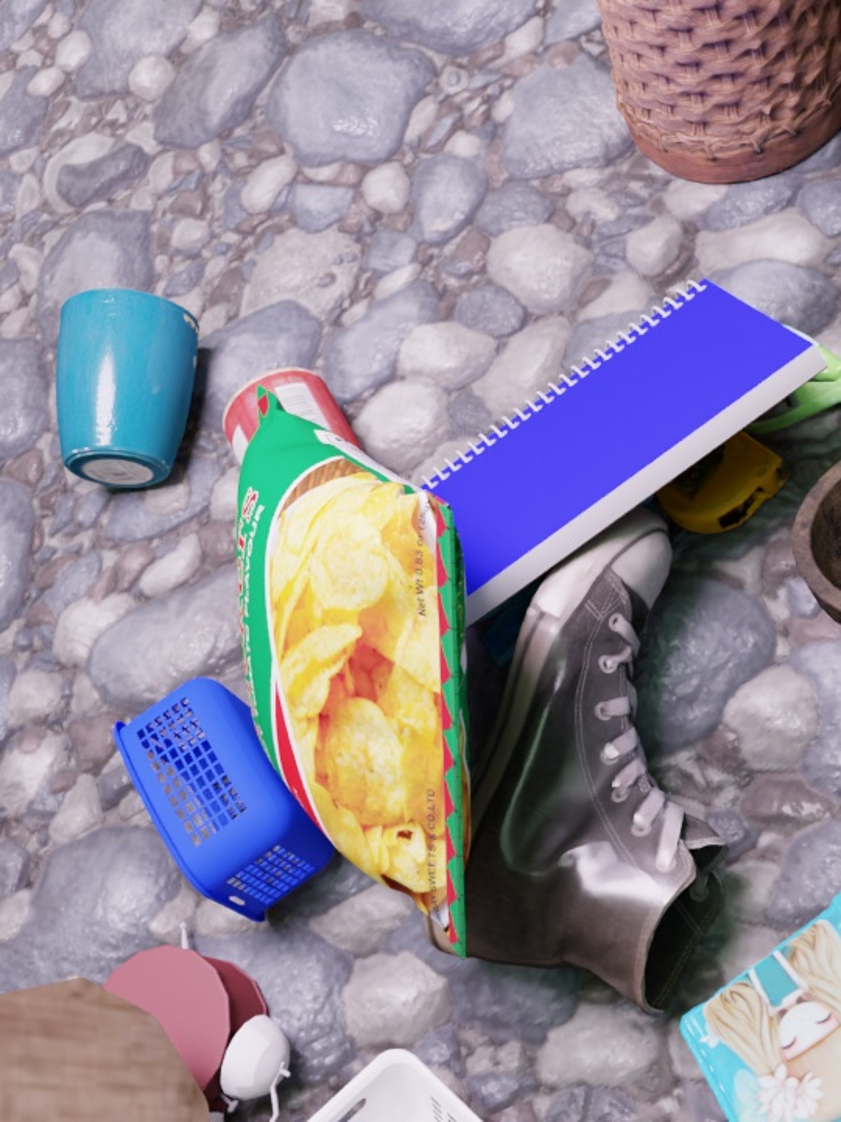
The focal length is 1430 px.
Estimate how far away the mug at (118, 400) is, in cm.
89.7
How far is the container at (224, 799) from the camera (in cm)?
74.3
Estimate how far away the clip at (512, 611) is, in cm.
73.8
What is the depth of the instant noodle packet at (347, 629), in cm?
66.4
